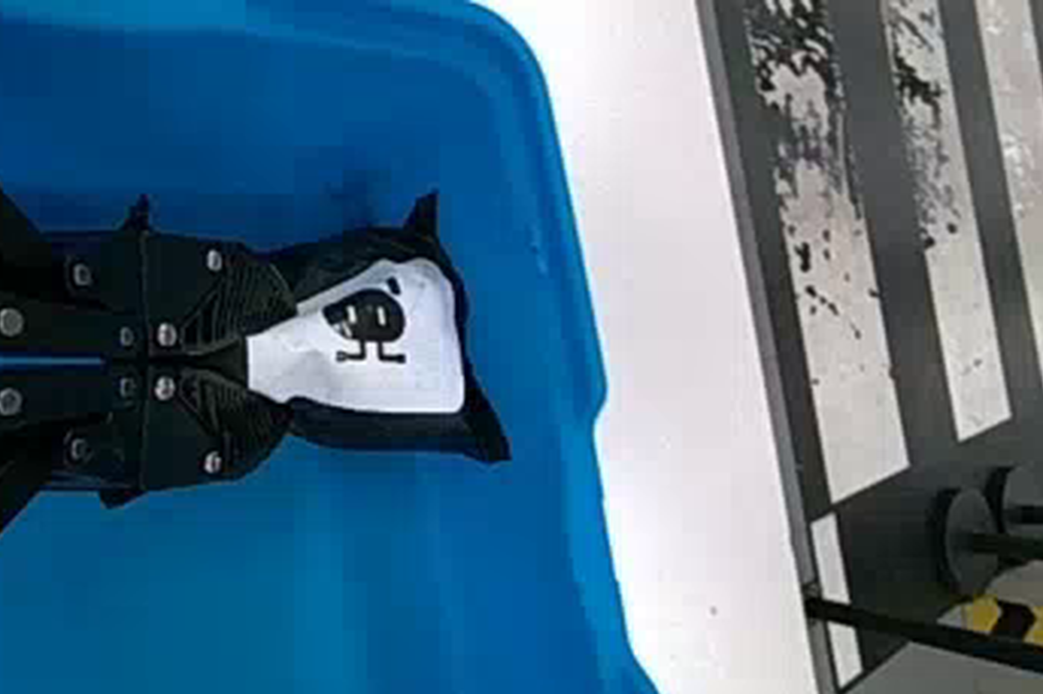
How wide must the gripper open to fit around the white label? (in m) 0.041 metres
